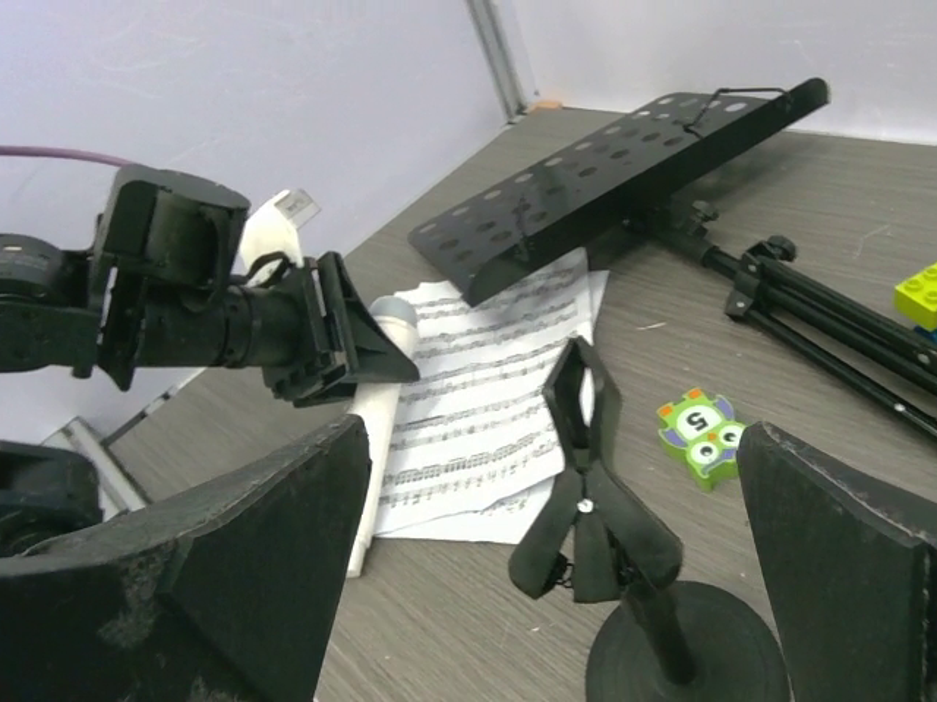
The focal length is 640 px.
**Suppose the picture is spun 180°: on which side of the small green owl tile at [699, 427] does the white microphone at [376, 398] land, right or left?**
Right.

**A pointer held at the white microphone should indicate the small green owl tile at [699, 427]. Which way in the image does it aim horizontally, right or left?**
Right.

